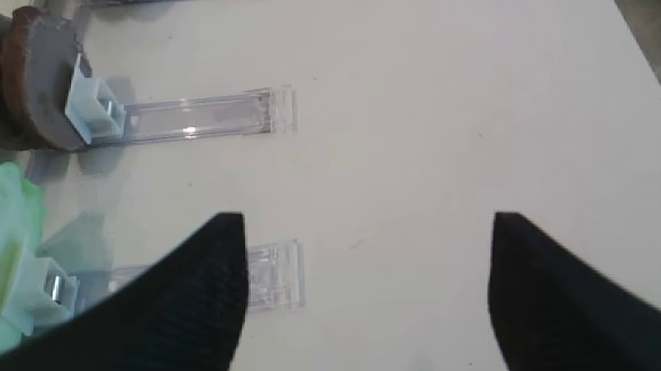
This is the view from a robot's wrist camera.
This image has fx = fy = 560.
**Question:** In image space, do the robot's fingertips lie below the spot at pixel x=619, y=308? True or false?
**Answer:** False.

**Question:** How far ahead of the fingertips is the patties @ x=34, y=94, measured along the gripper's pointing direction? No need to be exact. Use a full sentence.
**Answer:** The forward offset of the patties @ x=34, y=94 from the gripper's fingertips along the approach axis is 20 centimeters.

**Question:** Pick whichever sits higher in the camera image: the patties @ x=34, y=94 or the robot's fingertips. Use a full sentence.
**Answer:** The patties @ x=34, y=94 is higher in the camera image.

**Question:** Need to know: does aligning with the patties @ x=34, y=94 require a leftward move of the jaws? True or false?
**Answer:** true

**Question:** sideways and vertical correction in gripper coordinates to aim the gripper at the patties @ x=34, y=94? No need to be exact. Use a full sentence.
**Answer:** Aligning the claw with the patties @ x=34, y=94 in the gripper's frame takes 19 centimeters left and 3 centimeters down.

